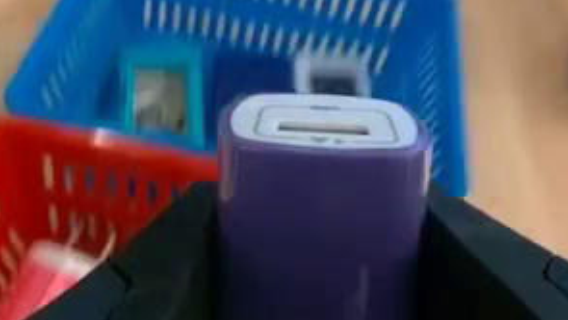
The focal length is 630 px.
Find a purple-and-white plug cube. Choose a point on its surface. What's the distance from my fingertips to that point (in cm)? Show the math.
Where the fingertips would meet: pixel (321, 213), depth ≈ 10.9 cm
Purple-and-white plug cube: pixel (322, 153), depth ≈ 8.3 cm
Forward = object depth - fingertip depth = 8.3 - 10.9 = -2.6 cm
Right of the fingertips ≈ -0.2 cm
Down from the fingertips ≈ -1.2 cm
Straight-line distance = √(forward² + right² + down²) = √((-2.6)² + (-0.2)² + (-1.2)²) = 2.9 cm
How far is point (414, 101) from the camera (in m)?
0.26
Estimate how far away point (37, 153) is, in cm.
19.8
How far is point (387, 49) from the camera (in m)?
0.29
